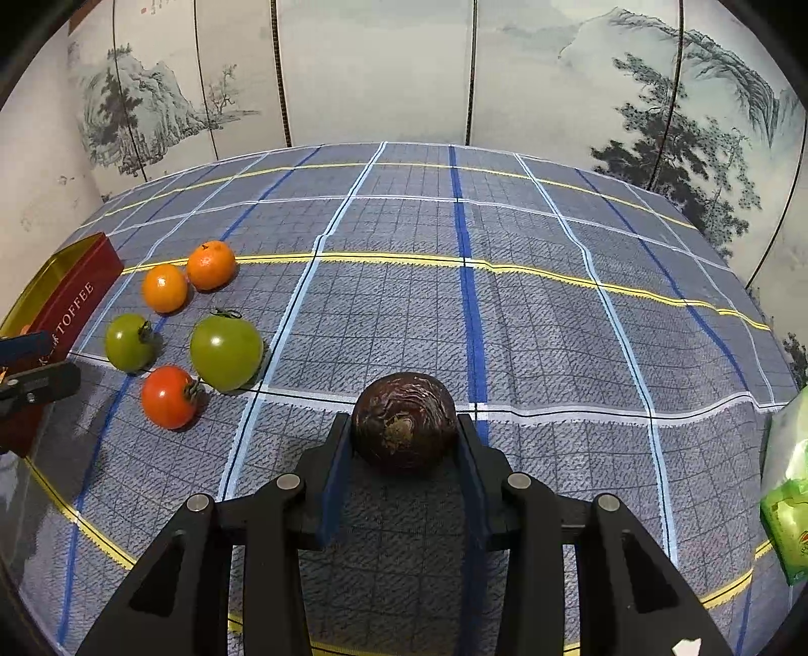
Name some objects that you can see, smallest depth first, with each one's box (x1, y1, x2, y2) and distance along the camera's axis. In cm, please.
- red tomato: [141, 365, 199, 429]; 11.1 cm
- green tomato: [190, 309, 264, 392]; 12.0 cm
- small orange mandarin: [141, 264, 188, 314]; 16.0 cm
- small orange mandarin: [186, 241, 236, 291]; 17.6 cm

